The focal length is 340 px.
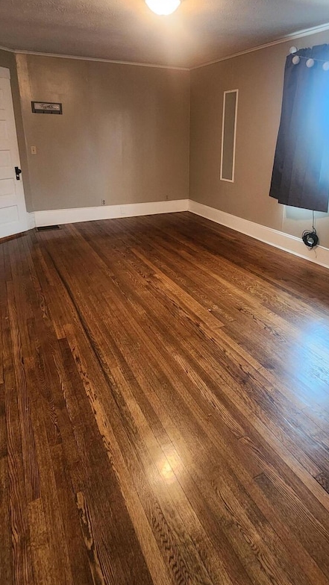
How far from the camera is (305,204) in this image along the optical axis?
374cm

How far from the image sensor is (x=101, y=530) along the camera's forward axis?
4.82 ft

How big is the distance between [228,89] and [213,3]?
228cm

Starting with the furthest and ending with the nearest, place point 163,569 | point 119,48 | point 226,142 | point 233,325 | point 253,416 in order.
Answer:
point 226,142
point 119,48
point 233,325
point 253,416
point 163,569

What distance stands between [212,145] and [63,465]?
5028mm

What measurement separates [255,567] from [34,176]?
5255 millimetres

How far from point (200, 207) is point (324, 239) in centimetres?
280

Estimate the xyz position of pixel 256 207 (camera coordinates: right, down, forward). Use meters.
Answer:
(1.32, -1.24, 4.67)

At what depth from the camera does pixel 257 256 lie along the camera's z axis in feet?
13.7

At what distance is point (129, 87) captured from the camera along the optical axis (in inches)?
206

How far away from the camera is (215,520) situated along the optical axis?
1.48 metres

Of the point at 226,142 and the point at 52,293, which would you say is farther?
the point at 226,142

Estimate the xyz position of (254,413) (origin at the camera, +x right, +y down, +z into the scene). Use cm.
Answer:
(50, 64, 196)

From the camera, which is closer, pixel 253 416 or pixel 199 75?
pixel 253 416

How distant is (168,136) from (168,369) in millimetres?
4858

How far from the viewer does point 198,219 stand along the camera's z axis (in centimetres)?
594

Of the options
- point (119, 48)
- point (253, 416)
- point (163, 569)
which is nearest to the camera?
point (163, 569)

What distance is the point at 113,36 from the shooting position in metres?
3.66

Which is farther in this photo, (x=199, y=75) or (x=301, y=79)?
(x=199, y=75)

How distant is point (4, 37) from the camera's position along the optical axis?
3.79m

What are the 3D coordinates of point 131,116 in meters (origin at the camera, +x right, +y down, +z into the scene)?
(-0.56, -3.00, 5.43)

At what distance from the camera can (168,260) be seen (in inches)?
160

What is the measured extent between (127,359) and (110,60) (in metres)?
4.84
